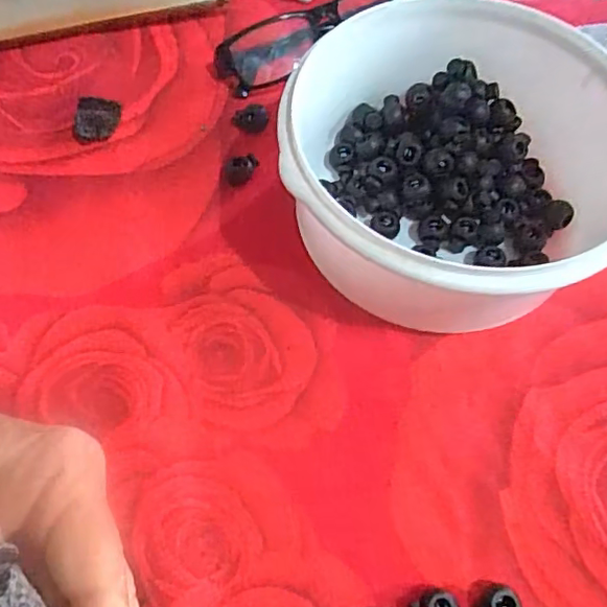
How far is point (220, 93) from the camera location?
370mm

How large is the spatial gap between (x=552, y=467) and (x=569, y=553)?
36 millimetres

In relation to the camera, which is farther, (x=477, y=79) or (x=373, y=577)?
(x=477, y=79)

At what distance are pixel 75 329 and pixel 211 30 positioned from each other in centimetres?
22.2

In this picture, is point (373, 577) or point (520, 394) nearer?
point (373, 577)

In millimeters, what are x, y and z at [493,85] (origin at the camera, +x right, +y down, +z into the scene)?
(103, -118, 336)

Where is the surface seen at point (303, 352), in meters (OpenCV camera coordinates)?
(0.000, 0.024, 0.298)

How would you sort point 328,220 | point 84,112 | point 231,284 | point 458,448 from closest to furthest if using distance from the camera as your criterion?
point 328,220, point 458,448, point 231,284, point 84,112

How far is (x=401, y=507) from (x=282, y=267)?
0.132m

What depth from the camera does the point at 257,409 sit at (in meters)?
0.283

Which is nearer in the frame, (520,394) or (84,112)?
(520,394)

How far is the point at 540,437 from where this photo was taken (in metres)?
0.283

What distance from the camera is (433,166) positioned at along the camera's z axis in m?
0.321

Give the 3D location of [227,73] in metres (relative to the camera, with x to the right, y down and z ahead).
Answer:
(-0.047, -0.142, 0.374)

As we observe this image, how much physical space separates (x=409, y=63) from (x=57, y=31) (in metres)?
0.218

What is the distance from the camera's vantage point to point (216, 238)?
1.068 ft

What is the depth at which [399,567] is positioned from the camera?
0.256m

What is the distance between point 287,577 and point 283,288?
13.8 centimetres

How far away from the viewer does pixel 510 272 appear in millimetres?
234

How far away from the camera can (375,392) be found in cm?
28.9

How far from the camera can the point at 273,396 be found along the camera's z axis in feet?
0.939

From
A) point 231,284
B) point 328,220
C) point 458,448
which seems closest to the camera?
point 328,220

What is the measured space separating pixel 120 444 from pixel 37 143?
18.5 centimetres
